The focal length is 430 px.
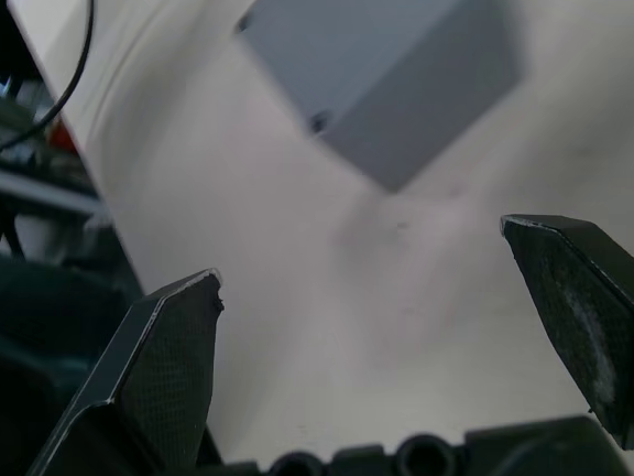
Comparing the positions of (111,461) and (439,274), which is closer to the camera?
(111,461)

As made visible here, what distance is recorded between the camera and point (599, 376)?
72mm

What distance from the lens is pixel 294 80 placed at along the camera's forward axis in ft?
0.45

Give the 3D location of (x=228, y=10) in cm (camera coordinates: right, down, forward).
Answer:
(-5.4, -14.0, 26.1)

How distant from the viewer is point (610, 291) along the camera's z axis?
6.5 cm

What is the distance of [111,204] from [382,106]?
0.20 metres

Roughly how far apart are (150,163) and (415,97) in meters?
0.18

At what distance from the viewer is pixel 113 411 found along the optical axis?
2.48 inches

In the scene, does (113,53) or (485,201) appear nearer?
(485,201)

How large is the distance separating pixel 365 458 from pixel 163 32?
1.007ft

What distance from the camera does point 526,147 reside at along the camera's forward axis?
0.15 metres

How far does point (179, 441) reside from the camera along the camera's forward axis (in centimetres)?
7.6

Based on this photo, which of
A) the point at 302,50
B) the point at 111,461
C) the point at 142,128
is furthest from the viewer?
the point at 142,128

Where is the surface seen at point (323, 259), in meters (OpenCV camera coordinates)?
(0.003, 0.009, 0.179)

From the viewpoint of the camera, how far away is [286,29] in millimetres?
144

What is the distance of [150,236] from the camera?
238mm

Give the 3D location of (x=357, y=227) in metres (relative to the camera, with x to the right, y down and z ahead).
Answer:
(0.016, -0.004, 0.175)

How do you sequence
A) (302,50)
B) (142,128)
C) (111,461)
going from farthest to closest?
1. (142,128)
2. (302,50)
3. (111,461)

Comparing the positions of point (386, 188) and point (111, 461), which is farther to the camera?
point (386, 188)

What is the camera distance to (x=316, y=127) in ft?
0.42

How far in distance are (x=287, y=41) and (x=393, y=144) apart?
0.05 metres

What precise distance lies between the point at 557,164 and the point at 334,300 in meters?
0.09
